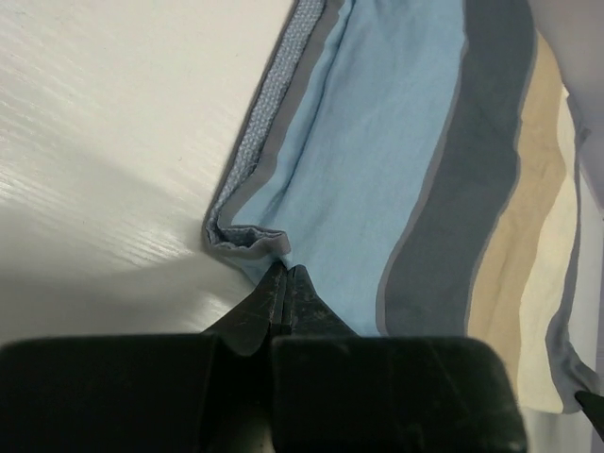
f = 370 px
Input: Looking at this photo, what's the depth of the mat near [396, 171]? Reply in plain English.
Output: The camera is separated from the mat near [396, 171] by 23.7 centimeters.
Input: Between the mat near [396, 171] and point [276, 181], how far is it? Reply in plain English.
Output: As the crow flies, point [276, 181] to the mat near [396, 171] is 9.5 centimeters.
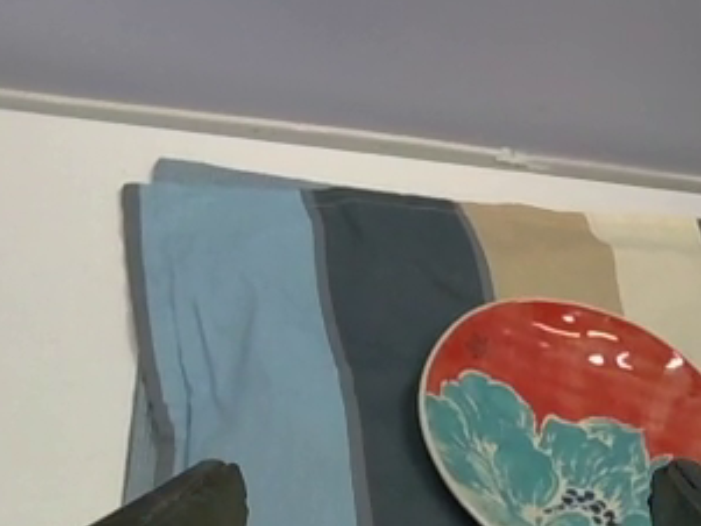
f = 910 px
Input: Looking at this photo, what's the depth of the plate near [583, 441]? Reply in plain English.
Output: The camera is separated from the plate near [583, 441] by 54.1 centimeters.
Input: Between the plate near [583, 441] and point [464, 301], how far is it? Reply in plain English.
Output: As the crow flies, point [464, 301] to the plate near [583, 441] is 12.2 centimeters.
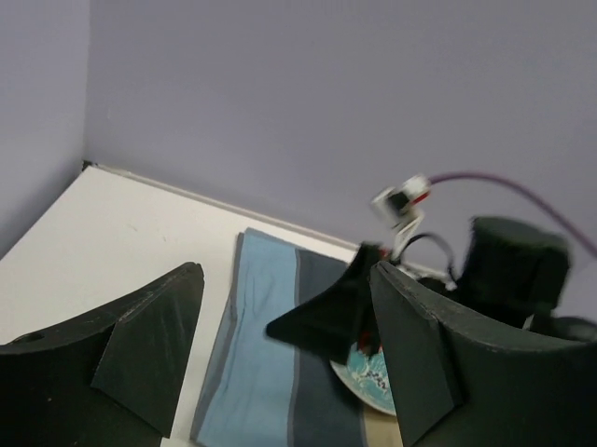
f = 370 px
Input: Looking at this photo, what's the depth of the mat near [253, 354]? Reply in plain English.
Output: The camera is separated from the mat near [253, 354] by 51.6 centimeters.
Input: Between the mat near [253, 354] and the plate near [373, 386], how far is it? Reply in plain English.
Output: As the crow flies, the plate near [373, 386] to the mat near [253, 354] is 19.2 centimeters.
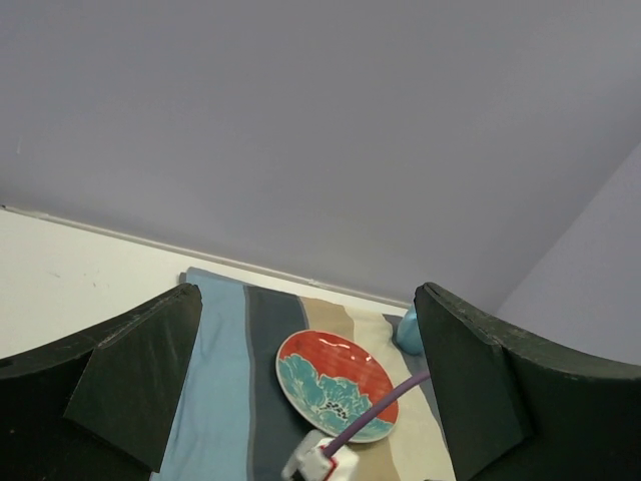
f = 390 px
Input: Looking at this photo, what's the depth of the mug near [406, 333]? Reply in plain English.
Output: The camera is separated from the mug near [406, 333] by 79.8 centimeters.
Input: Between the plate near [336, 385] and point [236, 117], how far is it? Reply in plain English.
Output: As the crow flies, point [236, 117] to the plate near [336, 385] is 47.9 centimeters.
